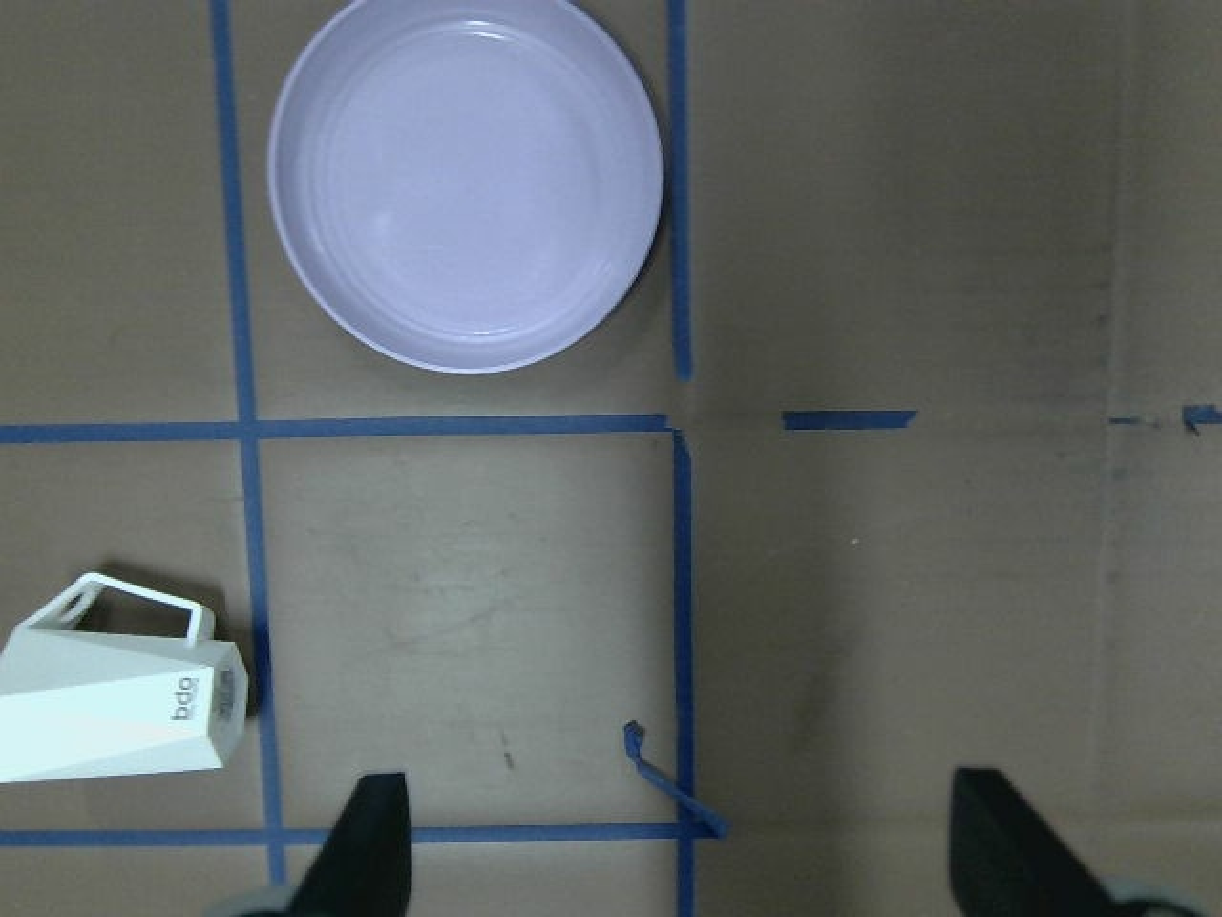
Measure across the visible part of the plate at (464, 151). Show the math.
Actual size ≈ 19.9 cm
Edges: (270, 187), (661, 187)
Size in pixels = 661 - 270 = 391 px
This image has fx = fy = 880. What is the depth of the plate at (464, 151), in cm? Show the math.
Depth = focal length · actual size / size in pixels = 880 · 19.9 / 391 = 44.8 cm
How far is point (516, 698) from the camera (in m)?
0.51
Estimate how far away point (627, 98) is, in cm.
45.4
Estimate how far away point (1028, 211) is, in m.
0.48
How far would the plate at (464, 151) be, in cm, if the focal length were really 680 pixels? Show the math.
Depth = focal length · actual size / size in pixels = 680 · 19.9 / 391 = 34.6 cm
